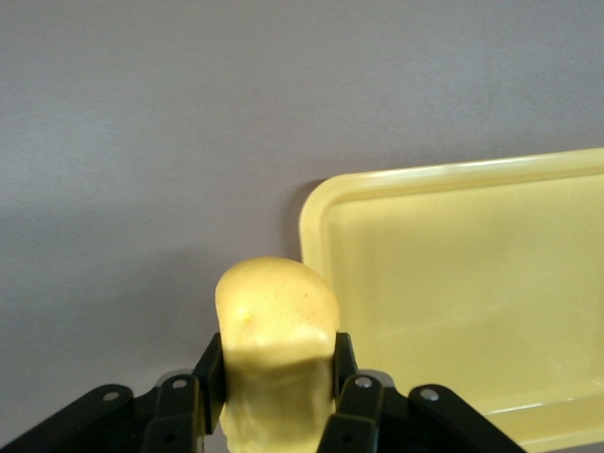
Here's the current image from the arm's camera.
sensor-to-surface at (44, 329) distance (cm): 28.8
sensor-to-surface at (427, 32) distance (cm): 27.6
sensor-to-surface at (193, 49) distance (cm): 26.3
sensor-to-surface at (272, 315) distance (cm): 14.3
